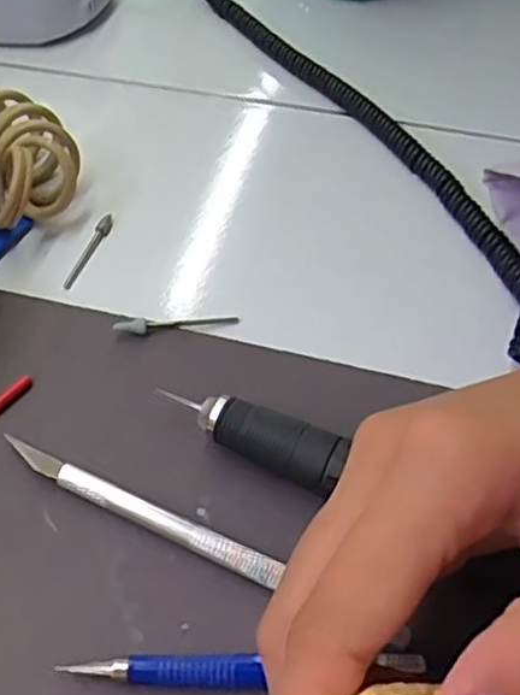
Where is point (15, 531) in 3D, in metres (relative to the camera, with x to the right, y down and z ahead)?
(-0.078, 0.058, 0.233)

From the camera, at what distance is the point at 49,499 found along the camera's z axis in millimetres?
240

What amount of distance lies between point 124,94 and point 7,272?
0.531 ft

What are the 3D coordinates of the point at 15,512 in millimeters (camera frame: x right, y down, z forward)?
(-79, 53, 237)

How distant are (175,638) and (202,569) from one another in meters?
0.022

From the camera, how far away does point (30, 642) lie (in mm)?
212

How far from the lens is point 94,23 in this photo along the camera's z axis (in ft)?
1.440

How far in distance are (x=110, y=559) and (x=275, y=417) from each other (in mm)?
68

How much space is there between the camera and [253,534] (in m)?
0.239

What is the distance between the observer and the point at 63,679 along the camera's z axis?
20.7cm

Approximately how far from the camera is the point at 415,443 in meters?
0.155

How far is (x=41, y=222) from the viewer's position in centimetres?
32.6

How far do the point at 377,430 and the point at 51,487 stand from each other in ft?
0.395

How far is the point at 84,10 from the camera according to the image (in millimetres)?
423

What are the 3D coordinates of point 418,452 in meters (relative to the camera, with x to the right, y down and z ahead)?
(0.031, 0.020, 0.154)

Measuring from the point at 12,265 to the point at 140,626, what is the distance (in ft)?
0.540

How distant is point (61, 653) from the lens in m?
0.210
